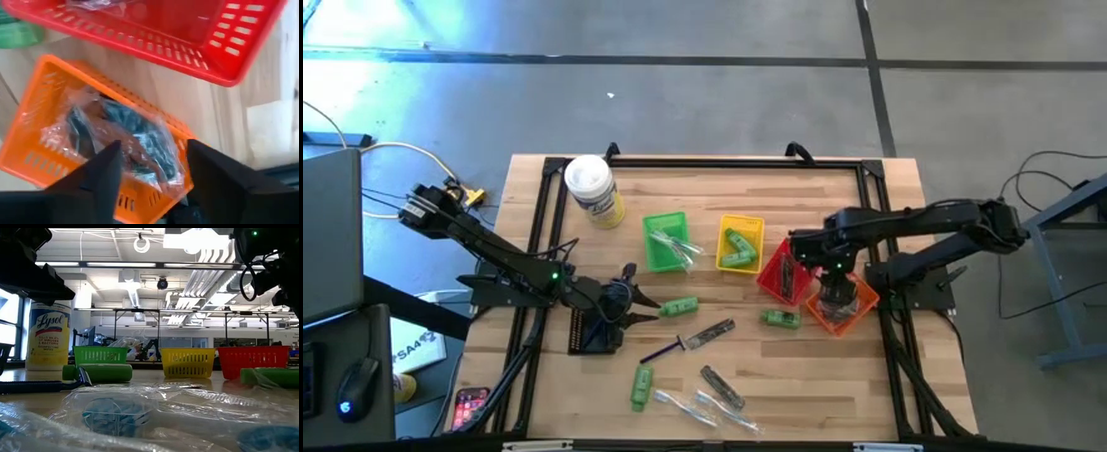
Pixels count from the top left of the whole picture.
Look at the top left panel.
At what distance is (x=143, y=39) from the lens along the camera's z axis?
0.131m

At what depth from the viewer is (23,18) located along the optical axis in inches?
4.03

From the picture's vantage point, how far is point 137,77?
7.07 inches

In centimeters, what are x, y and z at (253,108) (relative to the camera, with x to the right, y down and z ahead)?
(10.0, -0.3, 19.9)

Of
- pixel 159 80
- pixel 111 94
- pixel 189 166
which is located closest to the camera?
pixel 189 166

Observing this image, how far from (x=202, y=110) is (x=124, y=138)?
8.7 centimetres

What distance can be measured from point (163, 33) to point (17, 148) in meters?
0.147

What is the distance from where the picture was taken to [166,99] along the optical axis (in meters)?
0.189

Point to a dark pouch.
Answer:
(121, 134)

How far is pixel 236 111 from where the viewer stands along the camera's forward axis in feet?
0.653

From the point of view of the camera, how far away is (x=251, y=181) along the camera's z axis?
63mm

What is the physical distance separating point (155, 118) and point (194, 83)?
0.210 feet

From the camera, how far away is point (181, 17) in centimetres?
15.7

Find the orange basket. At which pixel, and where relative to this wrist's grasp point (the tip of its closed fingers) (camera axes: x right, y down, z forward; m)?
(47, 140), offset (-0.096, 0.007, 0.066)

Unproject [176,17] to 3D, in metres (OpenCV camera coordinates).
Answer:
(0.020, -0.073, 0.157)

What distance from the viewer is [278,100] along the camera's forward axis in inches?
7.75

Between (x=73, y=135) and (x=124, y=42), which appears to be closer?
(x=124, y=42)

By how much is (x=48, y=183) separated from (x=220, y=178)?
0.478ft

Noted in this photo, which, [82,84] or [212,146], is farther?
[212,146]
